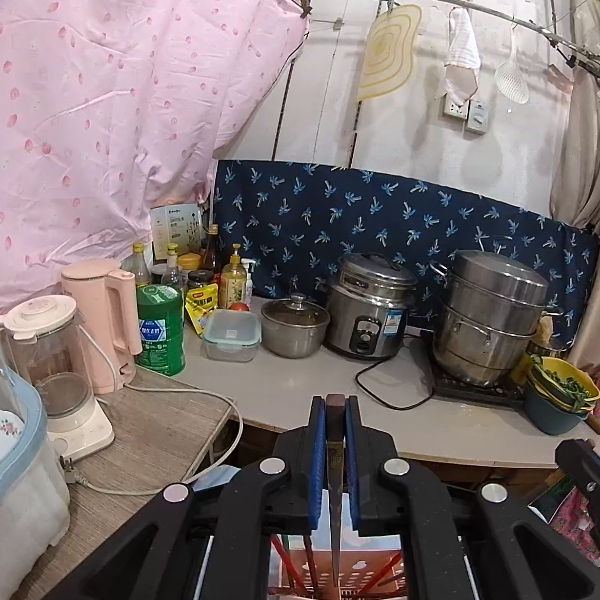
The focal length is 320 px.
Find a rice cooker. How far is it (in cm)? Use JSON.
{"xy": [372, 292], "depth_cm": 80.7}
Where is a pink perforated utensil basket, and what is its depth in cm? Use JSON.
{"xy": [358, 564], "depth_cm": 28.5}
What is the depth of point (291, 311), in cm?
82.6
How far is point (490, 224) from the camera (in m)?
0.94
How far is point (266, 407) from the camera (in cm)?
63.3
